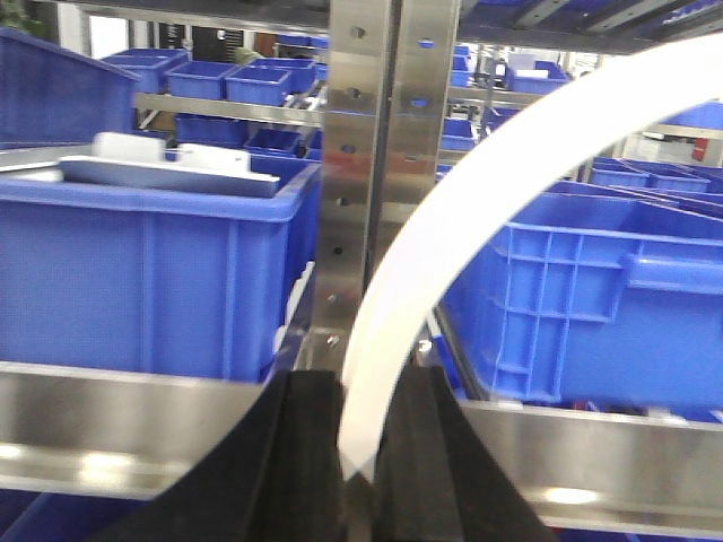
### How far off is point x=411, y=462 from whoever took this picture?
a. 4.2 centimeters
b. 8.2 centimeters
b

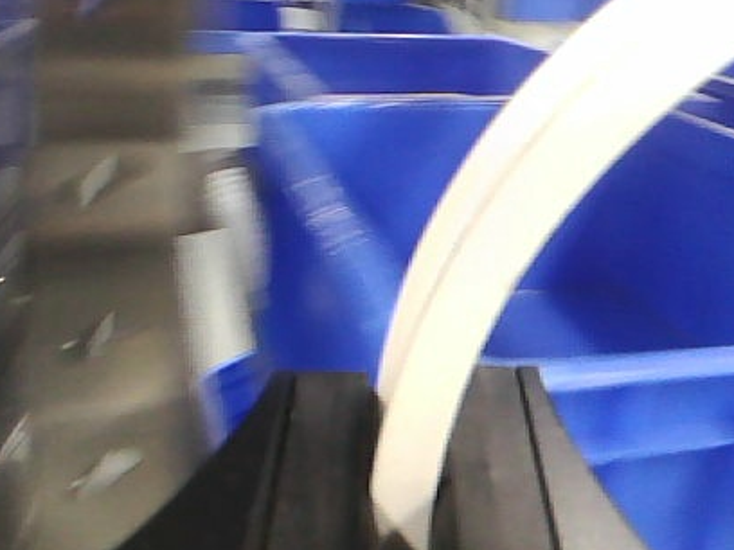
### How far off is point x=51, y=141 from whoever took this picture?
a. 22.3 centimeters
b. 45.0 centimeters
a

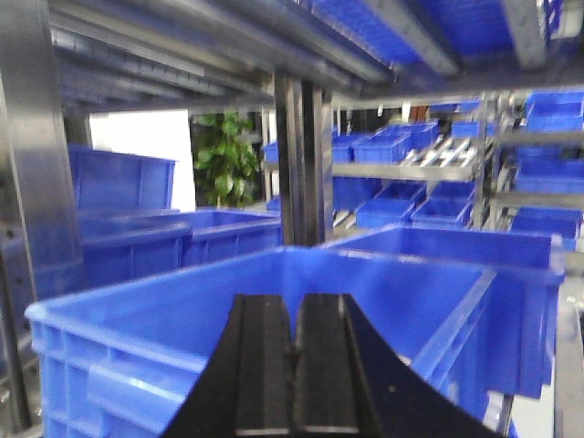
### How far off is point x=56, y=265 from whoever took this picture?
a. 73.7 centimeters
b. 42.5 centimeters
b

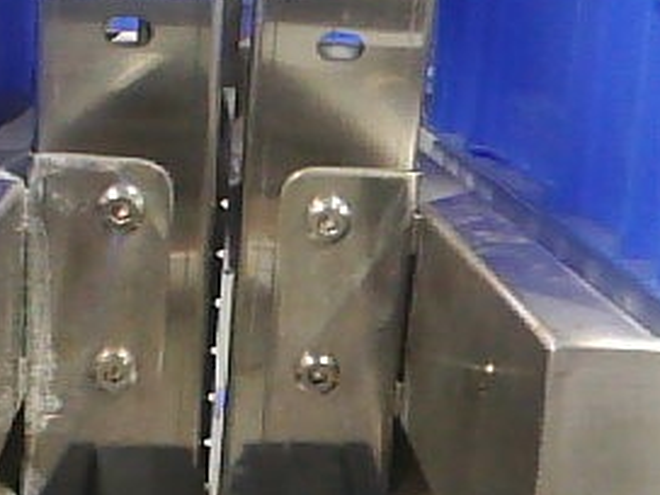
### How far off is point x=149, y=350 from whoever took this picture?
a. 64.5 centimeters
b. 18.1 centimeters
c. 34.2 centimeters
c

